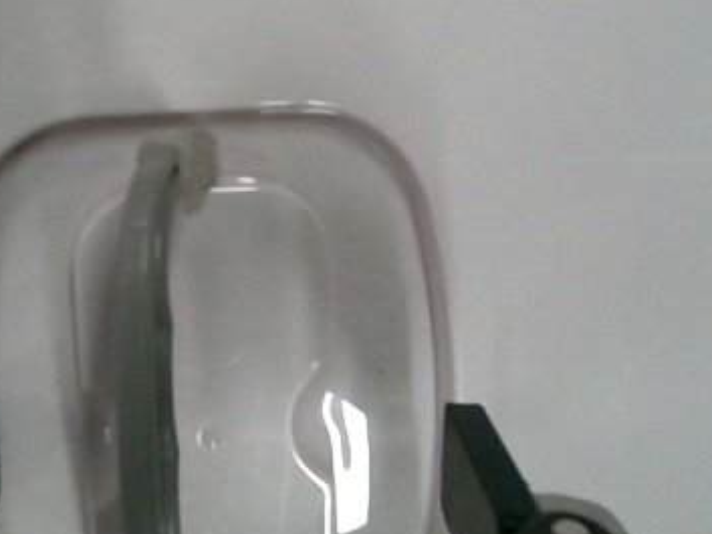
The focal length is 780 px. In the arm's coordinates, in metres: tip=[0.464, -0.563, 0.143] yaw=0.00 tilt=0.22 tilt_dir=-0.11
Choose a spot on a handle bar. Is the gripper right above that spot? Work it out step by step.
Handle bar: pixel (146, 349)
Going straight down, the gripper lands at: (217, 449)
Gap right in the image ≈ -0.015 m
Gap up in the image ≈ 0.025 m
Image right, in the arm's axes = (cos(yaw), sin(yaw)) = (cos(0.00), sin(0.00)) = (1.000, 0.000)
Image up, in the arm's axes = (-sin(yaw), cos(yaw)) = (0.000, 1.000)
Move = gap right × image right + gap up × image up = -0.015 × (1.000, 0.000) + 0.025 × (0.000, 1.000) = (-0.015, 0.025) m
Goal = tip + move = (0.464, -0.563) + (-0.015, 0.025) = (0.449, -0.538) m
Distance to move = √((-0.015)² + 0.025²) = 0.029 m
Lined up (within 0.02 m)? 0.029 ≥ 0.02, so no
